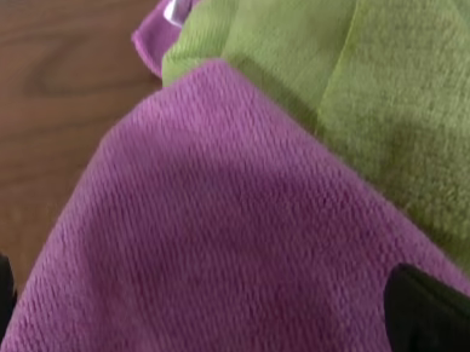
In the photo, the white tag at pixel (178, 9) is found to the left of the gripper.
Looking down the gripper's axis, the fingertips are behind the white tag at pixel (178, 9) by 6.9 inches.
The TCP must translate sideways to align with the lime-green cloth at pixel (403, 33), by 2.8 inches right.
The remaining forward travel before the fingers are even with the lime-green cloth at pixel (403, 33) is 2.7 inches.
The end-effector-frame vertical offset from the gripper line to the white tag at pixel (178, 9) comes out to 2.0 inches up.
